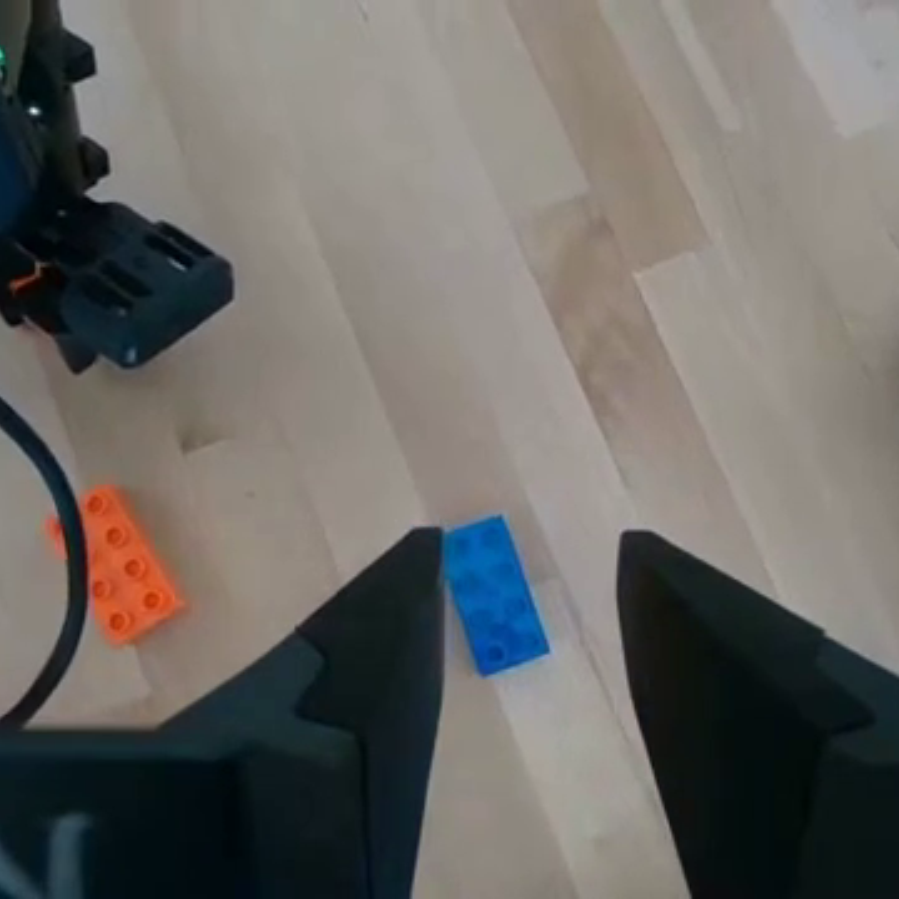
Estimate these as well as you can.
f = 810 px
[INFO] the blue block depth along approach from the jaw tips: 8.6 inches.
